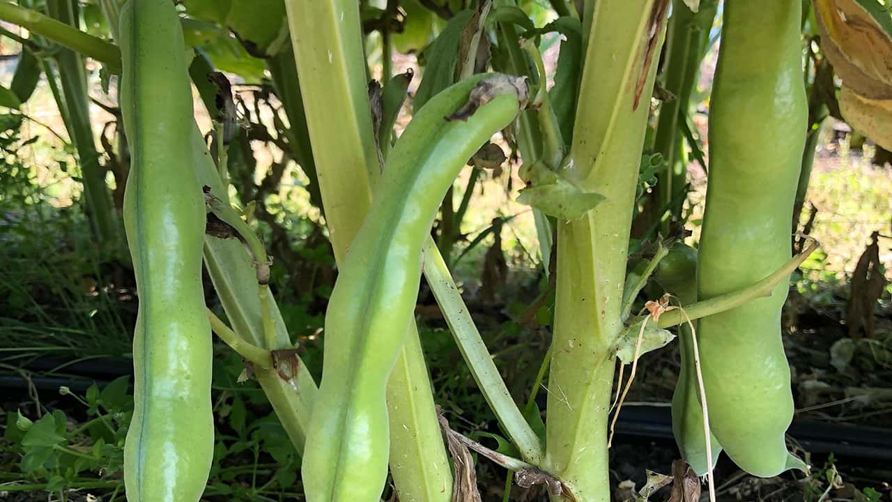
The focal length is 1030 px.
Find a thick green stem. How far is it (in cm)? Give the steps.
Pixel: (478, 355)
Edges: (424, 245), (535, 463)
Size in pixels = sqrt((535 - 424)^2 + (463 - 245)^2) = 245 px
Real size ≈ 6.3 cm
Distance = focal length * real size / size in pixels = 1030 * 6.3 / 245 = 26.5 cm
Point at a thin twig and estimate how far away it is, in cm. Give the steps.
Pixel: (736, 295)
Edges: (660, 327), (817, 247)
Size in pixels = sqrt((817 - 660)^2 + (327 - 247)^2) = 176 px
Real size ≈ 4.3 cm
Distance = focal length * real size / size in pixels = 1030 * 4.3 / 176 = 25.2 cm
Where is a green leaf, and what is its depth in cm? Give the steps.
Pixel: (442, 59)
Edges: (417, 111), (465, 10)
Size in pixels = sqrt((465 - 417)^2 + (111 - 10)^2) = 112 px
Real size ≈ 2.8 cm
Distance = focal length * real size / size in pixels = 1030 * 2.8 / 112 = 25.8 cm
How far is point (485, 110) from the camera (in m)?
0.213
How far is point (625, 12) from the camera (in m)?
0.229
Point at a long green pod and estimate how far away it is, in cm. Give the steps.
Pixel: (688, 383)
Edges: (677, 244), (697, 474)
Size in pixels = sqrt((697 - 677)^2 + (474 - 244)^2) = 231 px
Real size ≈ 6.6 cm
Distance = focal length * real size / size in pixels = 1030 * 6.6 / 231 = 29.4 cm
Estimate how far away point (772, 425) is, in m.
0.275
